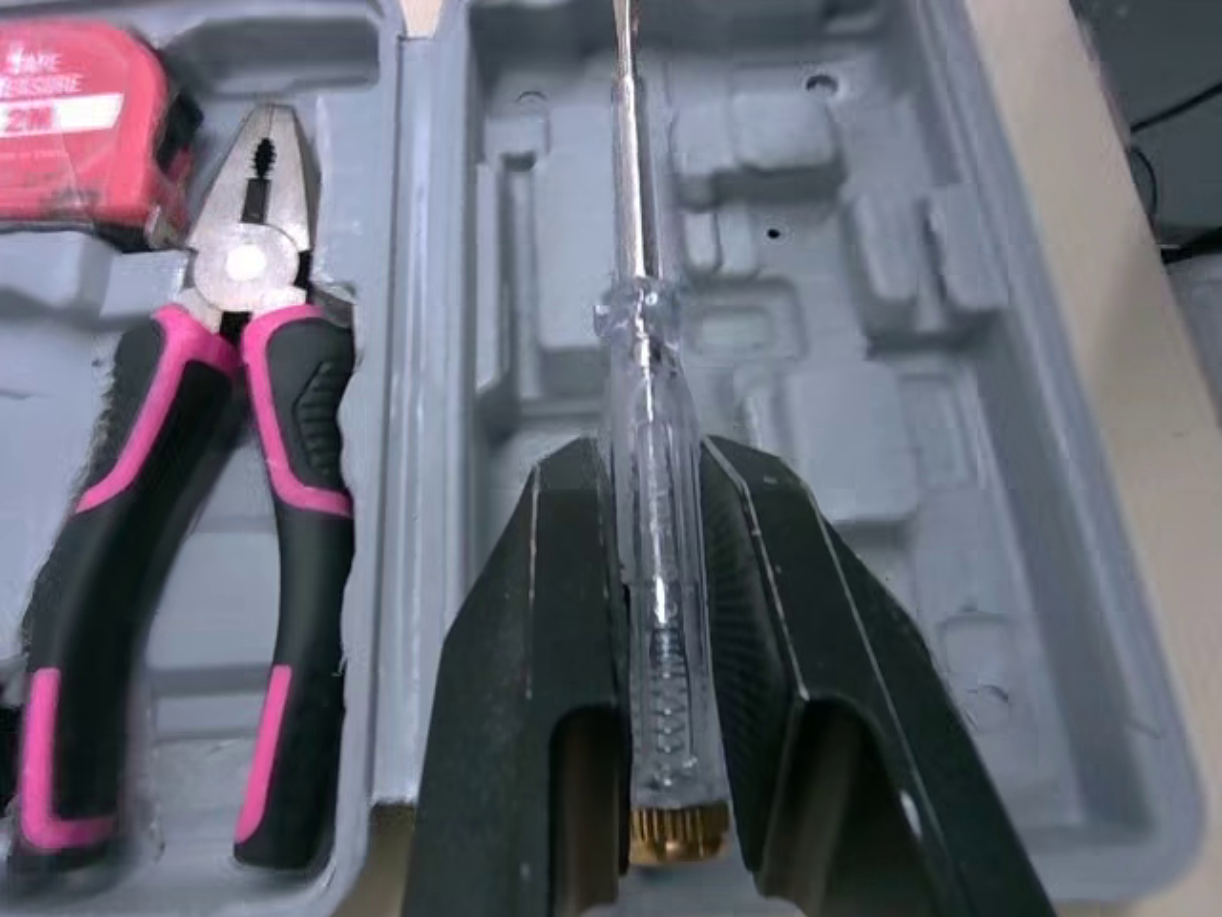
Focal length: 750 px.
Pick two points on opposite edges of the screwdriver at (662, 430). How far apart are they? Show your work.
True span ≈ 1.3 cm
Edge pixels: (604, 434), (697, 428)
Span in pixels = √((697 − 604)² + (434 − 428)²) = 93 px
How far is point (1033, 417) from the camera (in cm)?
13.6
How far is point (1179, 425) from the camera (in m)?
0.16
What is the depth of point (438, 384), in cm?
13.0
